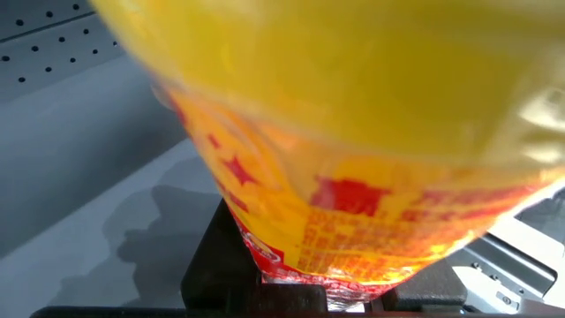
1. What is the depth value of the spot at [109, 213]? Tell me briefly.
Depth: 23.4 cm.
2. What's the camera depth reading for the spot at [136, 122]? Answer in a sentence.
It's 28.8 cm away.
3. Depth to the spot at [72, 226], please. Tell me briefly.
Somewhere near 22.3 cm.
